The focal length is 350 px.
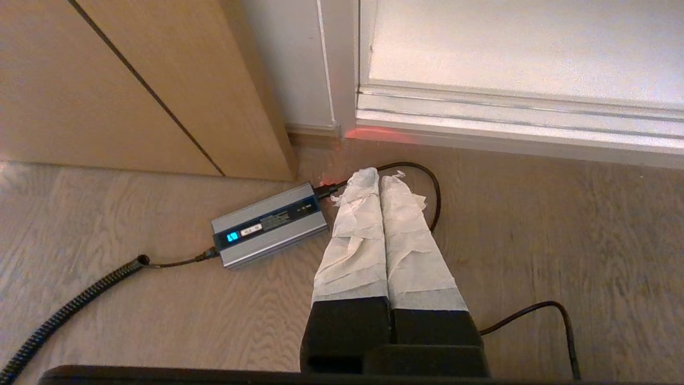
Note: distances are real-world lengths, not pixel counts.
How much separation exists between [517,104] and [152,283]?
2.881ft

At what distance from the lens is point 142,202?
792mm

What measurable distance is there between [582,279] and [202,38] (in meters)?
0.795

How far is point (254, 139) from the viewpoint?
607 millimetres

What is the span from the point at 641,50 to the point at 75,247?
135.4cm

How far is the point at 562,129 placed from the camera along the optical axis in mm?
740

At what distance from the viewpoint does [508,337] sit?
0.665m

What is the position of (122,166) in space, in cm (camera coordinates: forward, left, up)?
(77.9, 49.2, 7.0)

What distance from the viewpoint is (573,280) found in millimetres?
699

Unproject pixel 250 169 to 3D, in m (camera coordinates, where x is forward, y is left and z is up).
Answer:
(0.737, 0.193, 0.060)

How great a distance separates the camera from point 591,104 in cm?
75.4

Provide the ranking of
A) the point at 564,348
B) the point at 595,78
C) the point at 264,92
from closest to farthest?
the point at 264,92 → the point at 564,348 → the point at 595,78

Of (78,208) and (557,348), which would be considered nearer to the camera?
(557,348)

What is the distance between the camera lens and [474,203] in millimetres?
764

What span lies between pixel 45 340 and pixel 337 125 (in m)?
0.740

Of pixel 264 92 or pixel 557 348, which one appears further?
pixel 557 348

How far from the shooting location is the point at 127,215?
2.571 ft
